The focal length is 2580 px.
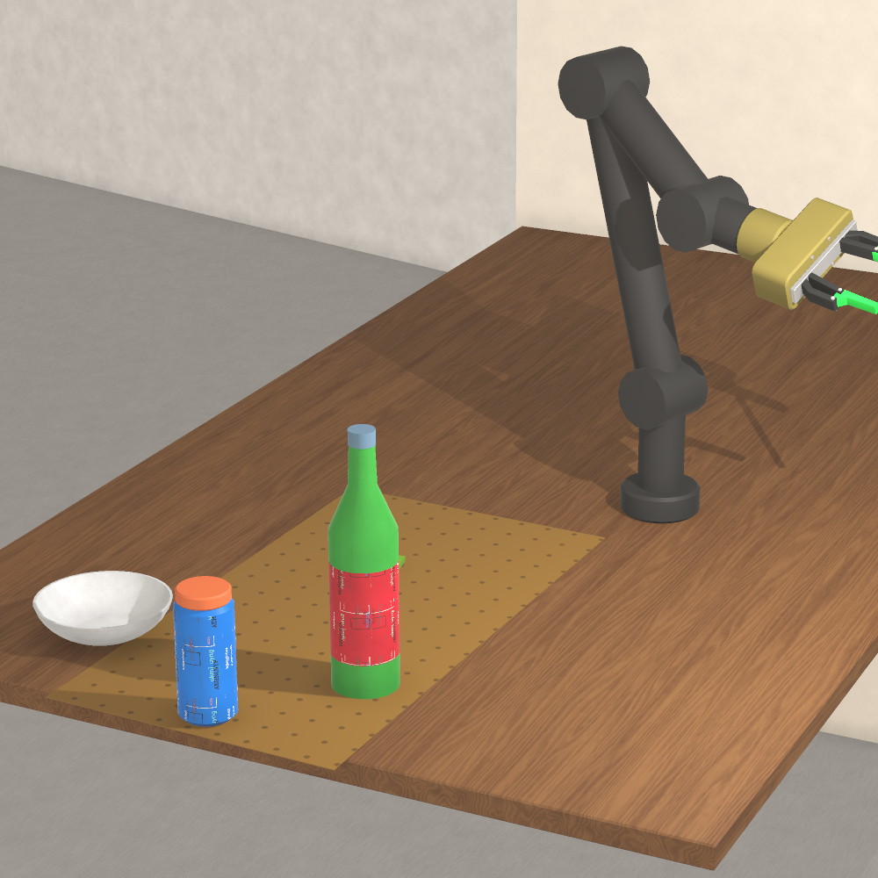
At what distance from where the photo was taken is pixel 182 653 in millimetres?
2728

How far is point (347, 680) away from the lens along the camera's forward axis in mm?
2812

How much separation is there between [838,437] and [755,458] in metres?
0.146

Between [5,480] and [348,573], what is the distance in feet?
10.087

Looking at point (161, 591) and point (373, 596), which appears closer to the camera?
point (373, 596)

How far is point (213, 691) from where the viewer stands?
2.736 metres

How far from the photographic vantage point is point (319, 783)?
14.483ft

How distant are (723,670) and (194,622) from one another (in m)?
0.603

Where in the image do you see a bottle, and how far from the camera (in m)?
[363, 579], 2.763 m

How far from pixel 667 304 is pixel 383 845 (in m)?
1.352

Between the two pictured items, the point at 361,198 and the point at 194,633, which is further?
the point at 361,198

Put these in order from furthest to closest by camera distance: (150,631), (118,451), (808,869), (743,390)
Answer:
(118,451), (808,869), (743,390), (150,631)

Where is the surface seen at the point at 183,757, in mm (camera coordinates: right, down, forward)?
(-445, 556, 4505)

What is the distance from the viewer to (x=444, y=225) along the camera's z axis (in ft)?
23.290

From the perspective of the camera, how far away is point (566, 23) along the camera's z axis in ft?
14.286

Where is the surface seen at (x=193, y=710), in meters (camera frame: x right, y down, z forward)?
(-0.261, 0.289, 2.745)

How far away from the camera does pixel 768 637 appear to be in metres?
2.956

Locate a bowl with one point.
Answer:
(103, 606)

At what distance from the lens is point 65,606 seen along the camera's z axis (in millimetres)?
3004
